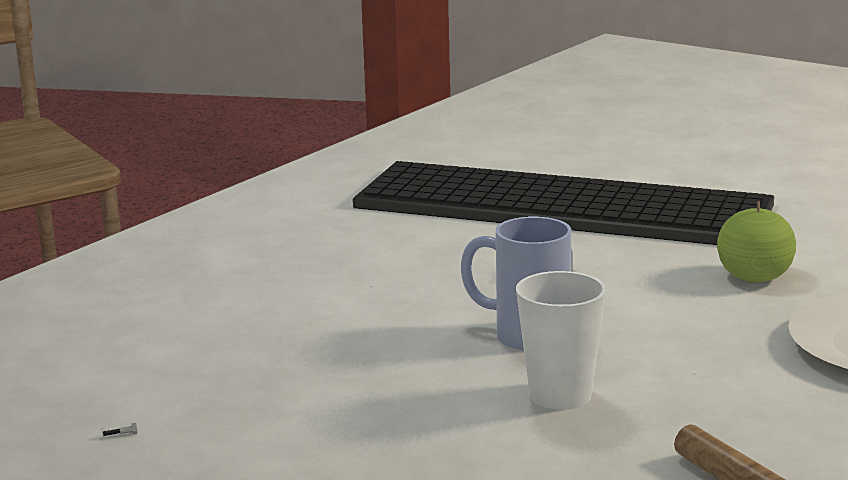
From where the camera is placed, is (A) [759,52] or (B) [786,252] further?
(A) [759,52]

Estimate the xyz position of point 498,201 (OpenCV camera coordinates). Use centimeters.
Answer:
(7.9, -4.1, 168.8)

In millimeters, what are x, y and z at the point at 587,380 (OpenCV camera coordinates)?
(131, 113, 1270)

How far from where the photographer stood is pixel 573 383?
4.142 feet

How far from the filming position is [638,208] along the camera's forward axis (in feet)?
5.422

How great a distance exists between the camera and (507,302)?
1.371 metres

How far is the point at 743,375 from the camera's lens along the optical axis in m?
1.321

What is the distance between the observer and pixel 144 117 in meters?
4.578

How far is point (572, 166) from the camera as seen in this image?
183.8 cm

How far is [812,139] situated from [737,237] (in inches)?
19.01

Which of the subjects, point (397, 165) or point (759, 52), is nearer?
point (397, 165)

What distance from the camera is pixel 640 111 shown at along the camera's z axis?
2.036 m

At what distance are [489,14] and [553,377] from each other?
3.315 meters

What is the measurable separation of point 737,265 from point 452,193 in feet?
1.193

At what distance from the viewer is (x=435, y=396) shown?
1300 millimetres

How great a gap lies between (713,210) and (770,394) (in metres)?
0.387

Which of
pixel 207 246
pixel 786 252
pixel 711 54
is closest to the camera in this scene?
pixel 786 252
